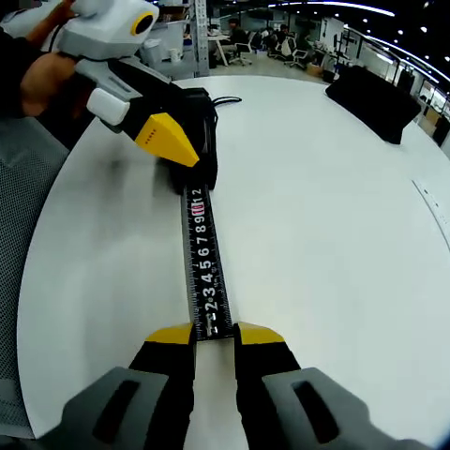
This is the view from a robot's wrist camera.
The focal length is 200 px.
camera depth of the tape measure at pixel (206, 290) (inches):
5.0
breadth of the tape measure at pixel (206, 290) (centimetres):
2.3
